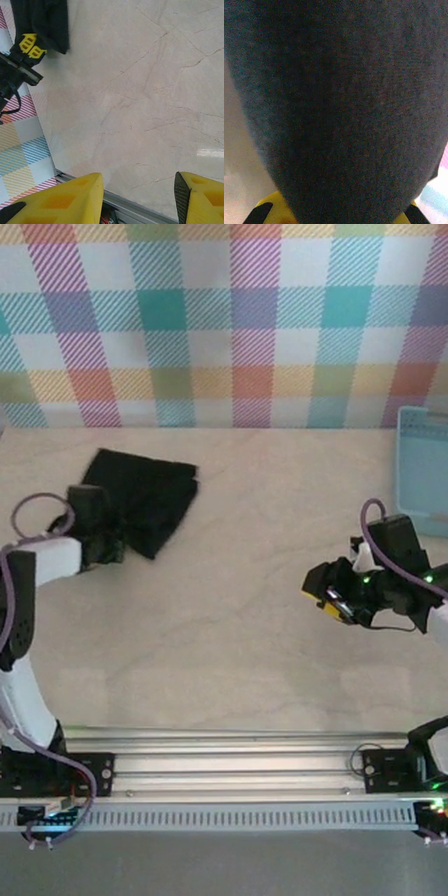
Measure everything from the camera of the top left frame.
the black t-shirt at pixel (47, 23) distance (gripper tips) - 378 mm
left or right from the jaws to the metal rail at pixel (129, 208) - left
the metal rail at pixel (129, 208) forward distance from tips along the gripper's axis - 192 mm
